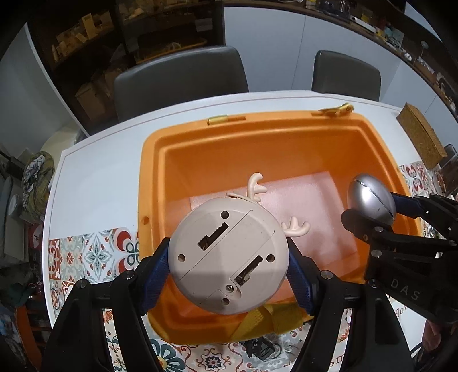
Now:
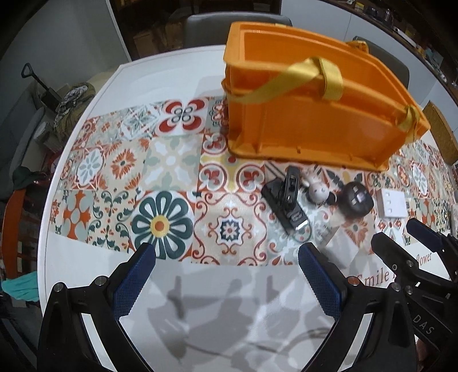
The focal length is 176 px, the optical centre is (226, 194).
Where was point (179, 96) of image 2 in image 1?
[124, 223]
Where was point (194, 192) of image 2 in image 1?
hidden
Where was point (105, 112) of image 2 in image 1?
[63, 233]
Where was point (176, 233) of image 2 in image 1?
[173, 366]
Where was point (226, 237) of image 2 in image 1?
[212, 366]
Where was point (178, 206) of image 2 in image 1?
[167, 350]
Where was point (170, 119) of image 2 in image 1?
[125, 260]
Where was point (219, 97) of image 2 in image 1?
hidden
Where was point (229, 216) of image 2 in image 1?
[209, 354]
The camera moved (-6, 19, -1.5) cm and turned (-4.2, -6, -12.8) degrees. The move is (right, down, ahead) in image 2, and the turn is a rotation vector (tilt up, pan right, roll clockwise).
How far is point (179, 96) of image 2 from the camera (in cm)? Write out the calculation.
In image 1: (124, 223)
Lens distortion: too large to triangulate
Depth ≈ 31.1 cm
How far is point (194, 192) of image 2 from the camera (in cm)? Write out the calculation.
In image 1: hidden, so can't triangulate
Depth ≈ 23.3 cm
